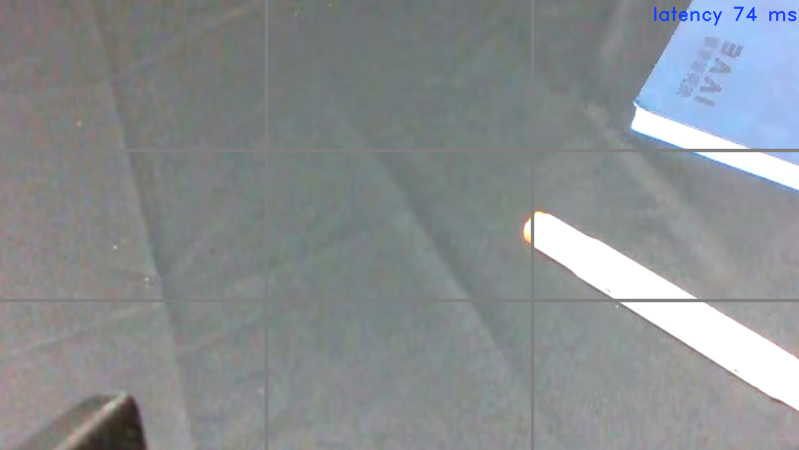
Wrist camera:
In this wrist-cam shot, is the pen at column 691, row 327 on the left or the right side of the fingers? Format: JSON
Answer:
{"value": "right"}
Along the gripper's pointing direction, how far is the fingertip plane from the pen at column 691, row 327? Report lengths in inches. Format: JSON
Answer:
{"value_in": 9.1}
